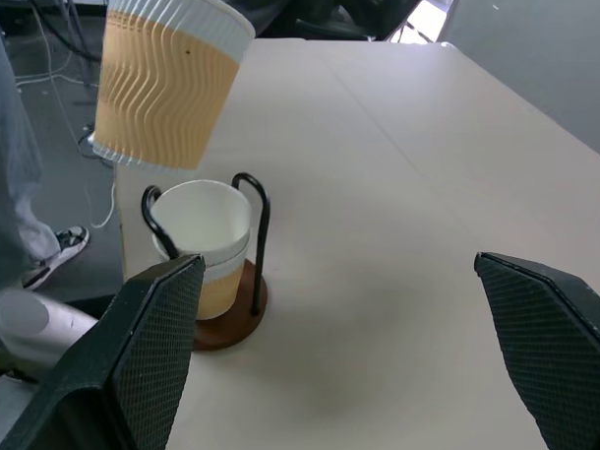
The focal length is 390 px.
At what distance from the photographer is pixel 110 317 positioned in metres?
0.07

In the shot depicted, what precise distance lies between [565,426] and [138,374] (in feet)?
0.25

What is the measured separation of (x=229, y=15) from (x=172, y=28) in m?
0.03

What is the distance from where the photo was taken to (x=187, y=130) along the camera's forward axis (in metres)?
0.23

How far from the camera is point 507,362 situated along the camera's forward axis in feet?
0.30

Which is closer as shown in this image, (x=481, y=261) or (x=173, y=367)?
(x=173, y=367)

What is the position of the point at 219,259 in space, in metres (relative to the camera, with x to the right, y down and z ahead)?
(-0.057, 0.025, 0.279)

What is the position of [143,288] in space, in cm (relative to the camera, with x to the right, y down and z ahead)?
(-3.0, 1.2, 7.4)

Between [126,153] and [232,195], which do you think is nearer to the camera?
[126,153]

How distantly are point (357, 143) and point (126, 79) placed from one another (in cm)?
41.3

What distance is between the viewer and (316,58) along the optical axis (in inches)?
30.50

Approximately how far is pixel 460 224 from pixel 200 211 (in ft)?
1.12

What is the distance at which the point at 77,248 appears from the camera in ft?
4.03

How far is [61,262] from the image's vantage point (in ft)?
3.87

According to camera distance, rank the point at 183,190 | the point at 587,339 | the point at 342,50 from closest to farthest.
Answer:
the point at 587,339 → the point at 183,190 → the point at 342,50

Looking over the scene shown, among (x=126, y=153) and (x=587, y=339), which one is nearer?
(x=587, y=339)

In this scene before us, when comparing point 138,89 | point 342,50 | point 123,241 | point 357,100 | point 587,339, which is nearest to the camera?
point 587,339

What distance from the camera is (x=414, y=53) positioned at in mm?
885

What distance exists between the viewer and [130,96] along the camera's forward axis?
212mm

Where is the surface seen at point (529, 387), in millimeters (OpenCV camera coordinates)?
(48, 34, 80)

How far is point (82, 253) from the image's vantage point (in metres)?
1.24

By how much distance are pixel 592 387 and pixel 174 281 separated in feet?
0.26

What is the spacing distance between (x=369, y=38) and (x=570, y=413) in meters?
1.33
